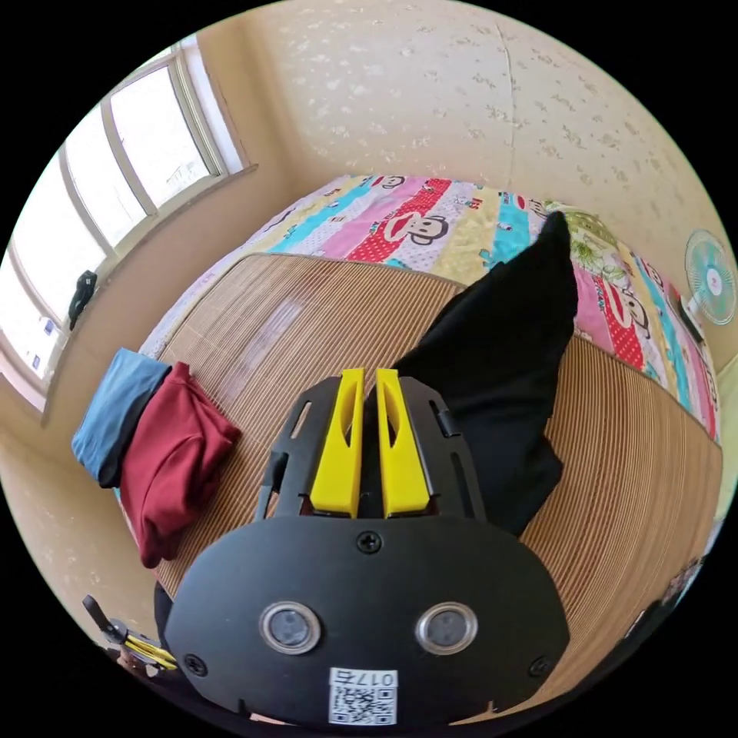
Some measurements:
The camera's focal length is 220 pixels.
So how far away from us is the surface at <538, 457> in this picture? Spell it out.
Seventeen centimetres.
For this image, is the surface at <552, 408> less than 10 centimetres away from the camera?
Nope.
Could you estimate how far the surface at <226, 433> is from the camera? Spell it out.
Twenty-four centimetres.
The surface at <552, 408> and the surface at <538, 457>: distance? Spell it out.
Six centimetres.
